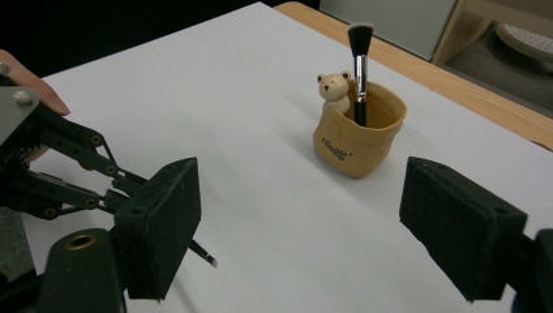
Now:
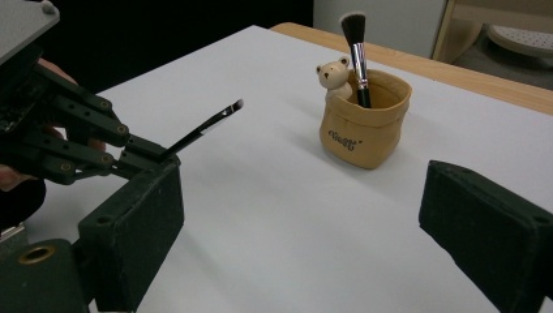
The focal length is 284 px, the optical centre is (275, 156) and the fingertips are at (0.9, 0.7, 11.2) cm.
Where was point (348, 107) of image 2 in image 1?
[343, 121]
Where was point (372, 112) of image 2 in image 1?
[365, 131]
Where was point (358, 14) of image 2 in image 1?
[365, 26]
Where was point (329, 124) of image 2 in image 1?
[323, 132]
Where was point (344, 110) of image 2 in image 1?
[339, 123]
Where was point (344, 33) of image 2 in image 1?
[350, 41]
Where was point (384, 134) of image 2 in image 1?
[373, 151]
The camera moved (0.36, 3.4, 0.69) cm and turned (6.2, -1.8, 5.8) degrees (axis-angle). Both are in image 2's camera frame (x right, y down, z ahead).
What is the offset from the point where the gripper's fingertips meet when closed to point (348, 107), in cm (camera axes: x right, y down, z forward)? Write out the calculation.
Match in image 1: (343, 121)
Lens distortion: small
With the camera's turn undone = (343, 121) rotated by (-6.2, 1.8, -5.8) degrees = (350, 145)
Parallax in y = 145 - 107 = 38 px
Pixels from centre = 145 - 156 = -11 px
Depth = (focal length * move down - pixels from centre * move ahead) / parallax = (284 * 3.4 - (-11) * 0.69) / 38 = (965.6 - (-7.59)) / 38 = 973.19 / 38 = 25.6 cm
Right of the camera = (x - centre x) * depth / focal length = (348 - 275) * 25.6 / 284 = 6.6 cm
Down from the camera = (y - centre y) * depth / focal length = (107 - 156) * 25.6 / 284 = -4.4 cm
Offset = (right, down, depth) - fingertips = (6.6, -4.4, 25.6) - (0.9, 0.7, 11.2) = (5.7, -5.1, 14.4) cm
Is that point where the fingertips would close? no
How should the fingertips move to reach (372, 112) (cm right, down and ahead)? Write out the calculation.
Match in image 1: (365, 131)
Lens distortion: small
With the camera's turn undone = (365, 131) rotated by (-6.2, 1.8, -5.8) degrees = (373, 152)
Parallax in y = 152 - 112 = 40 px
Pixels from centre = 152 - 156 = -4 px
Depth = (focal length * move down - pixels from centre * move ahead) / parallax = (284 * 3.4 - (-4) * 0.69) / 40 = (965.6 - (-2.76)) / 40 = 968.36 / 40 = 24.2 cm
Right of the camera = (x - centre x) * depth / focal length = (372 - 275) * 24.2 / 284 = 8.3 cm
Down from the camera = (y - centre y) * depth / focal length = (112 - 156) * 24.2 / 284 = -3.7 cm
Offset = (right, down, depth) - fingertips = (8.3, -3.7, 24.2) - (0.9, 0.7, 11.2) = (7.4, -4.4, 13.0) cm
Is that point where the fingertips would close? no
